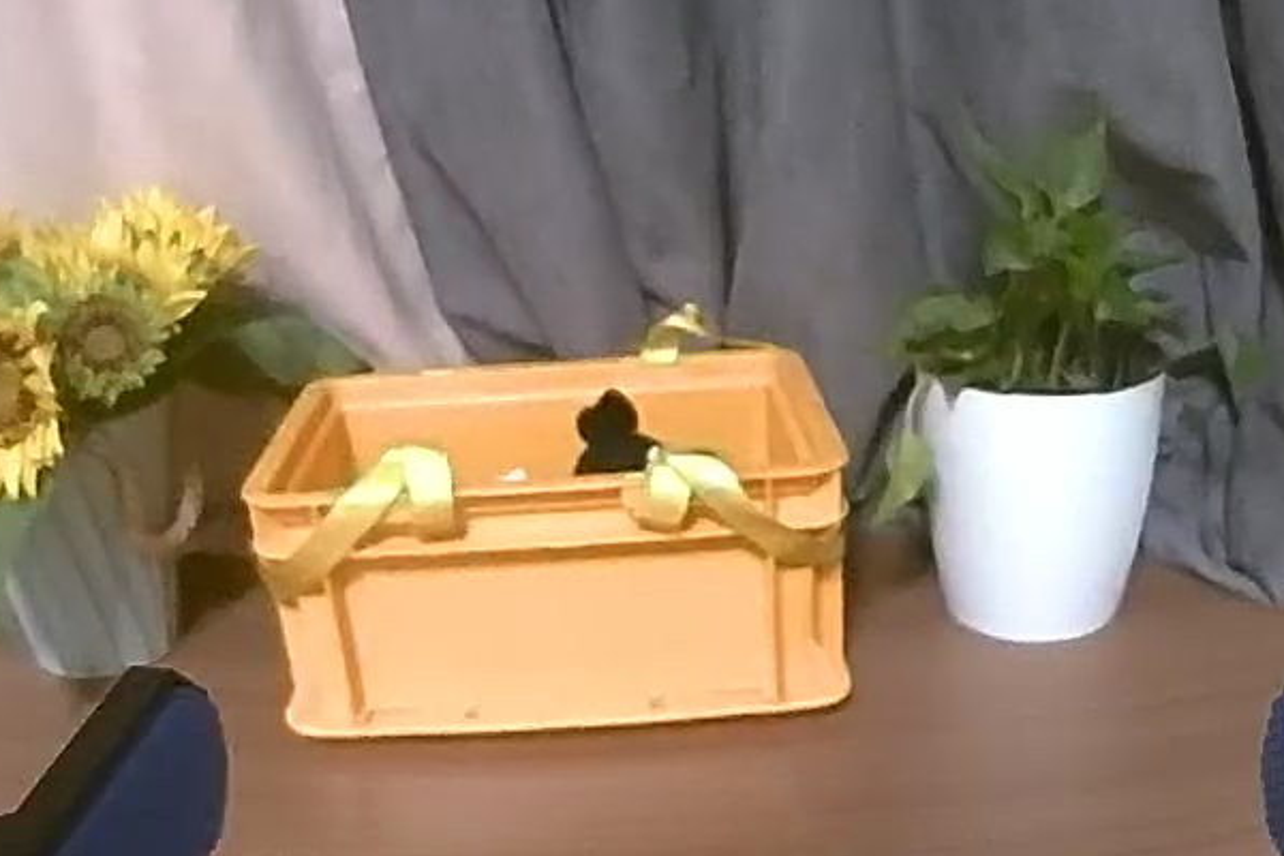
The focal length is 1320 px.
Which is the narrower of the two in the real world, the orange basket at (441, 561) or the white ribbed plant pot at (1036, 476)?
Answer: The white ribbed plant pot
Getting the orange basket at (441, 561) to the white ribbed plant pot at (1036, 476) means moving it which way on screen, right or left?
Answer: Right
